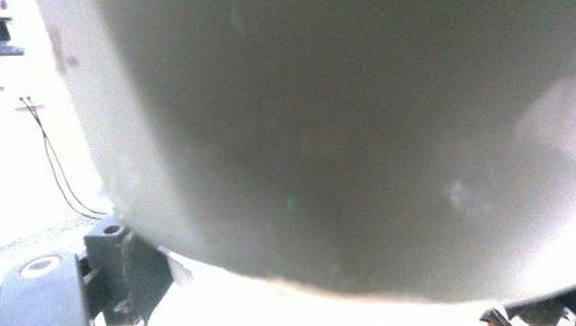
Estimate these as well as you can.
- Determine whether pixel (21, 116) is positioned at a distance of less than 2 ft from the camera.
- No.
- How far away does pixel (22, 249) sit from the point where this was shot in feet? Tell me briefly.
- Close to 4.1 ft.
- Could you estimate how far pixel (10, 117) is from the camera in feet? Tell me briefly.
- About 3.9 ft from the camera.
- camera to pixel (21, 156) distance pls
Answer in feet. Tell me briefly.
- About 4.1 ft.
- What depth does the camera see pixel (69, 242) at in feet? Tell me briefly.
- About 4.3 ft from the camera.
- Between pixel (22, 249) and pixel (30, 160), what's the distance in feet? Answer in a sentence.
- The distance is about 1.3 ft.
